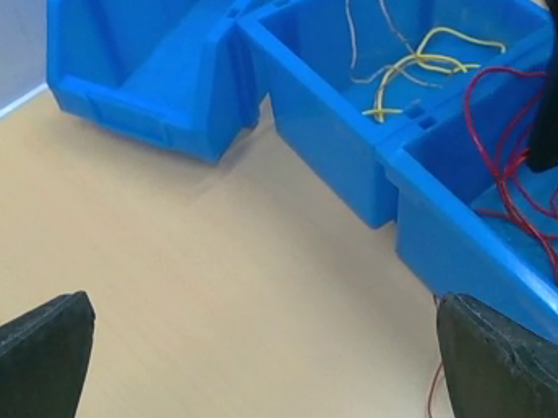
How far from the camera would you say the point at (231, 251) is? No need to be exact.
0.46 metres
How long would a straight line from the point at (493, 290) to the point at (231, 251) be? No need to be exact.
0.19 metres
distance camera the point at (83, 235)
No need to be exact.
0.48 metres
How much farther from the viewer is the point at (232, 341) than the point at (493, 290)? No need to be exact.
0.07 metres
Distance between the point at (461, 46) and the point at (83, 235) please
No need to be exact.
0.36 metres
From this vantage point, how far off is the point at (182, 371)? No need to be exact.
0.41 metres
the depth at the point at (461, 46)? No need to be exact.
0.56 metres
